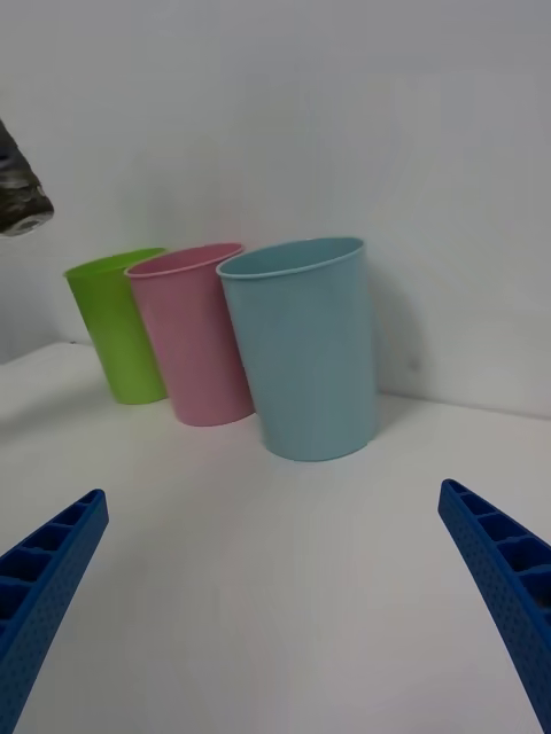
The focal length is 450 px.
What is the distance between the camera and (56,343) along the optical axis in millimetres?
1142

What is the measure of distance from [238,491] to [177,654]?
0.593 feet

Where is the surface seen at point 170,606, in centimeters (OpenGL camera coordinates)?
(-8.5, -19.9, -37.8)

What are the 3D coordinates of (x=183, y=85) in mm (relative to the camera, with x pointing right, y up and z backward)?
(-118, 383, -599)

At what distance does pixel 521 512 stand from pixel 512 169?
319mm

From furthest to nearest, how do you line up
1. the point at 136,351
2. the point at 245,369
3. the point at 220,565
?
the point at 136,351
the point at 245,369
the point at 220,565

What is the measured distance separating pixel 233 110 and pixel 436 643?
60.5 cm

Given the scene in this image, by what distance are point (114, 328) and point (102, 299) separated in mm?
46

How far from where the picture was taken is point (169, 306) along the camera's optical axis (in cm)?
54.9

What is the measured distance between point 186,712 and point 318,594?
0.124 m

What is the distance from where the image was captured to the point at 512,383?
20.27 inches

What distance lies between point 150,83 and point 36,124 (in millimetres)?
336

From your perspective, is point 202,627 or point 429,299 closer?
point 202,627

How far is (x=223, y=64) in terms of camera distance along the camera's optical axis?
55.0 cm

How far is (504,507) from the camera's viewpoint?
0.401m

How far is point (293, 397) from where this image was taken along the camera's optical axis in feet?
1.587

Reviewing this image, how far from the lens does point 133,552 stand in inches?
17.36

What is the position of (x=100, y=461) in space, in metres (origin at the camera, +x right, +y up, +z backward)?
(-0.227, -0.121, -0.599)

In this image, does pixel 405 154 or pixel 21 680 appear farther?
pixel 405 154

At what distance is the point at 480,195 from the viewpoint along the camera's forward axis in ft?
1.482

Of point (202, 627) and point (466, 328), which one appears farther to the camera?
point (466, 328)

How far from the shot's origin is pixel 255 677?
1.027 ft

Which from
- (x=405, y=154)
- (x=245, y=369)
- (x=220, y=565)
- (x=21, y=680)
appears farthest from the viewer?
(x=245, y=369)
